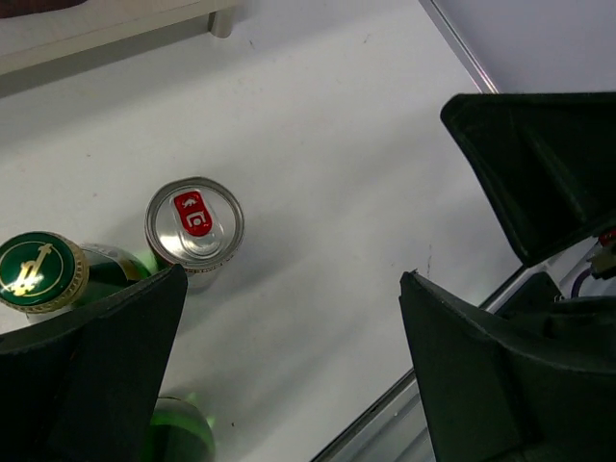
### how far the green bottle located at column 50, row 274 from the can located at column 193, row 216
82mm.

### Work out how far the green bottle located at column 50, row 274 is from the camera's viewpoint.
125mm.

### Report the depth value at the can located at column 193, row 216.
199mm.

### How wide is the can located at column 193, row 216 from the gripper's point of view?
51mm.

